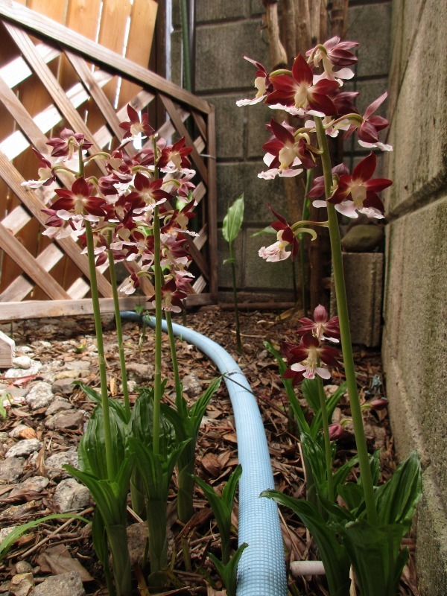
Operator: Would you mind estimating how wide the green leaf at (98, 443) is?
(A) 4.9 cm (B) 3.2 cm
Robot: A
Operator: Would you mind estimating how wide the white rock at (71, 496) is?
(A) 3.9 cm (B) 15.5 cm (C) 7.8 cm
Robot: A
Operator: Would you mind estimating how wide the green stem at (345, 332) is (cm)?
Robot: 0.5 cm.
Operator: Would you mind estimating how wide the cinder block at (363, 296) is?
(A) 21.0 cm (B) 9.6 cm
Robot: B
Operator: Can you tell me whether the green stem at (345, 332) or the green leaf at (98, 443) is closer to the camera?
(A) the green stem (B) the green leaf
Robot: A
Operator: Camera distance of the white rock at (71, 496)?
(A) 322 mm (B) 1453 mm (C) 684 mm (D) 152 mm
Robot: C
